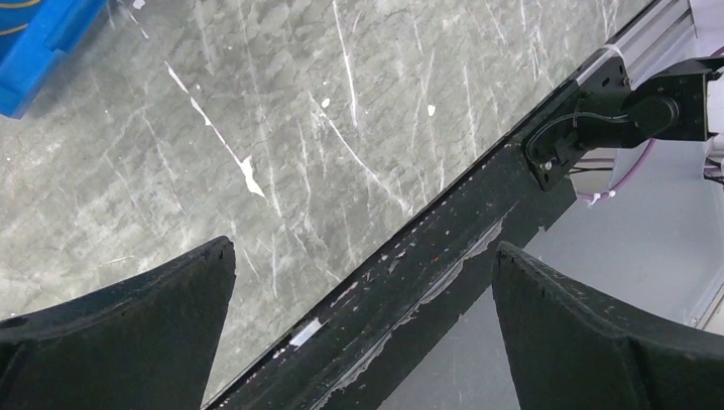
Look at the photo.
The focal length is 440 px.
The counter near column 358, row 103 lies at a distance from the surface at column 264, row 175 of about 100mm.
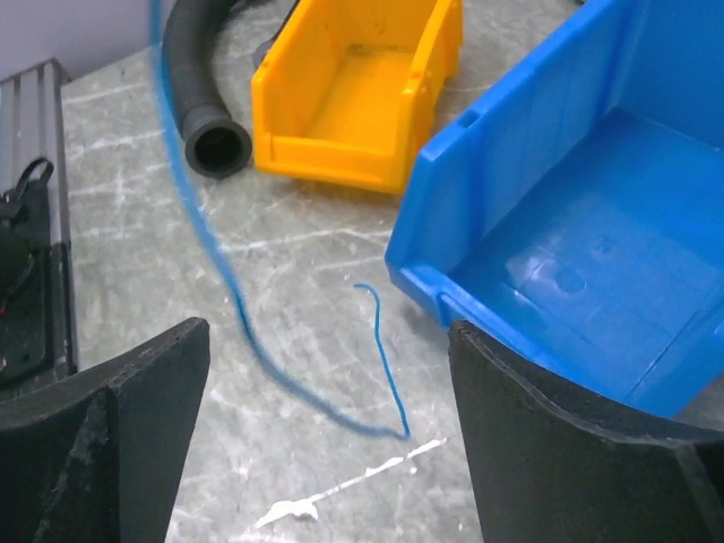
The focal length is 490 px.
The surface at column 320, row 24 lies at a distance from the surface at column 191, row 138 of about 143mm.
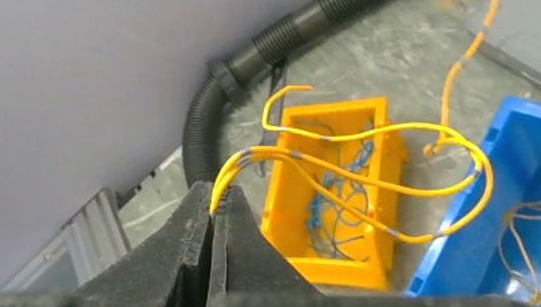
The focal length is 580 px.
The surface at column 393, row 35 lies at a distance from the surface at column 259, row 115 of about 198mm.
